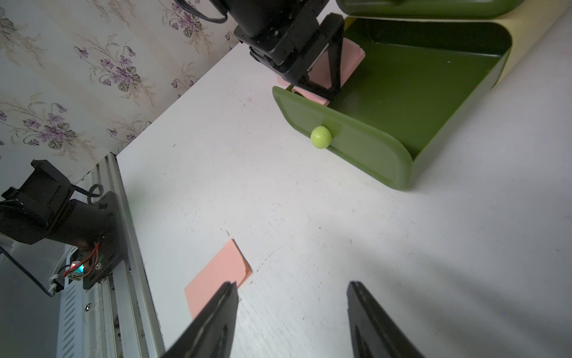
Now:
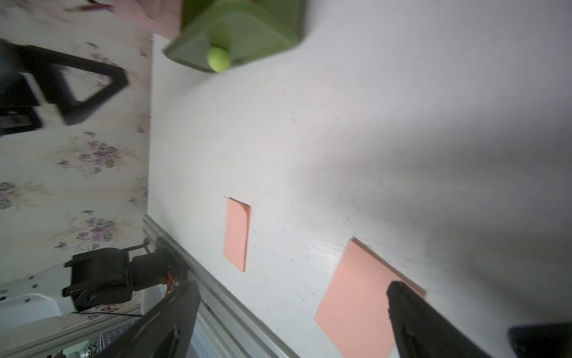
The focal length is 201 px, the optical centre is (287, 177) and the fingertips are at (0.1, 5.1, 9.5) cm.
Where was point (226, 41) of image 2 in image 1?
[335, 131]
